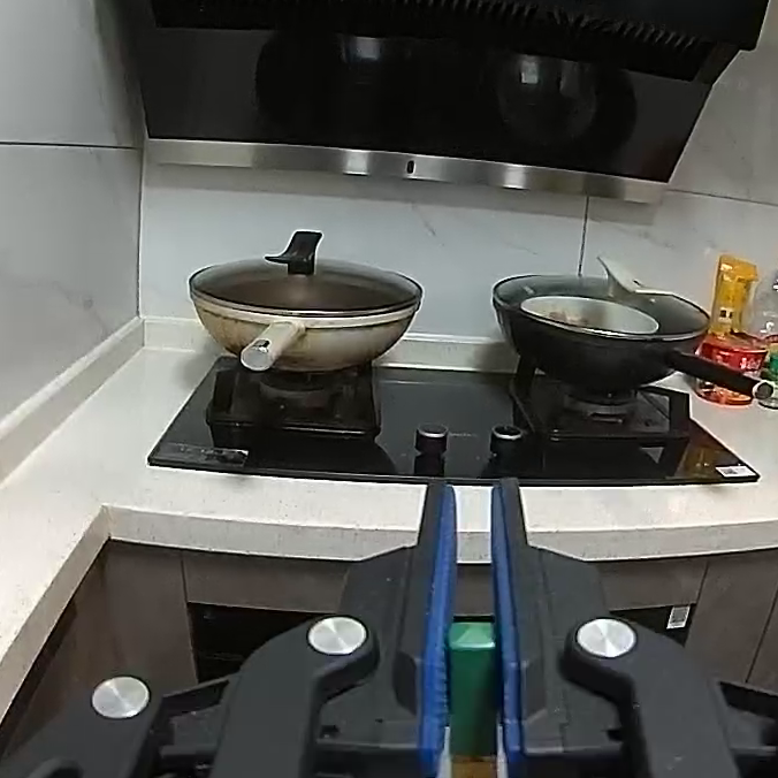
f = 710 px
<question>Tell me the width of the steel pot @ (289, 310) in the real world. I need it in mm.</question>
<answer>174 millimeters</answer>
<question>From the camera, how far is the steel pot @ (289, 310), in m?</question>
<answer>The steel pot @ (289, 310) sits about 0.820 meters away.</answer>
